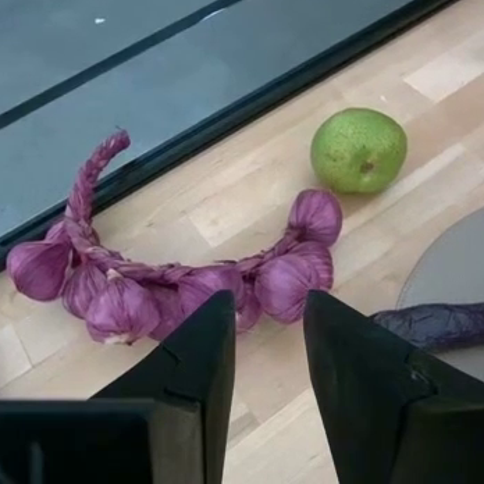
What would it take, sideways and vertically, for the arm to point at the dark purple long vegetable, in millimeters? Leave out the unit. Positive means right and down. 170, 111
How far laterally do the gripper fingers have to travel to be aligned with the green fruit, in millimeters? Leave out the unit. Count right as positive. 101
